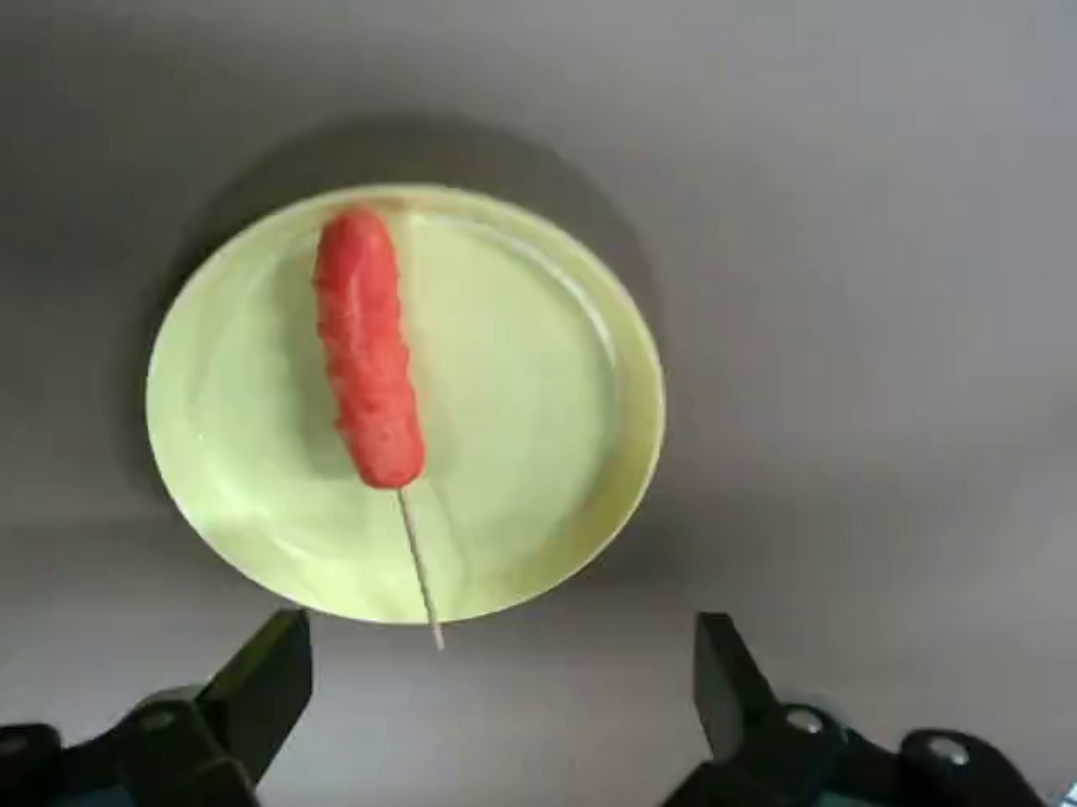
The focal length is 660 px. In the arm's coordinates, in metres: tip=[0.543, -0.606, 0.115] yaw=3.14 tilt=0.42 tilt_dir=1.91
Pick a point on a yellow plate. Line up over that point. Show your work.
Yellow plate: pixel (520, 404)
Going straight down, the gripper lands at: (480, 395)
Error right in the picture ≈ 0.016 m
Error up in the picture ≈ -0.005 m
Picture right, in the arm's axes = (cos(yaw), sin(yaw)) = (cos(3.14), sin(3.14)) = (-1.000, 0.002)
Picture up, in the arm's axes = (-sin(yaw), cos(yaw)) = (-0.002, -1.000)
Move = error right × picture right + error up × picture up = 0.016 × (-1.000, 0.002) + (-0.005) × (-0.002, -1.000) = (-0.016, 0.005) m
Target = tip + move = (0.543, -0.606) + (-0.016, 0.005) = (0.527, -0.601) m
Distance to move = √((-0.016)² + 0.005²) = 0.017 m
Lined up before the move (within 0.02 m)? 0.017 < 0.02, so yes
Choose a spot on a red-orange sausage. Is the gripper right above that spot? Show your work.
Red-orange sausage: pixel (369, 347)
Going straight down, the gripper lands at: (480, 395)
Error right in the picture ≈ -0.035 m
Error up in the picture ≈ 0.036 m
Picture right, in the arm's axes = (cos(yaw), sin(yaw)) = (cos(3.14), sin(3.14)) = (-1.000, 0.002)
Picture up, in the arm's axes = (-sin(yaw), cos(yaw)) = (-0.002, -1.000)
Move = error right × picture right + error up × picture up = -0.035 × (-1.000, 0.002) + 0.036 × (-0.002, -1.000) = (0.035, -0.036) m
Target = tip + move = (0.543, -0.606) + (0.035, -0.036) = (0.578, -0.642) m
Distance to move = √(0.035² + (-0.036)²) = 0.050 m
Lined up (within 0.02 m)? 0.050 ≥ 0.02, so no
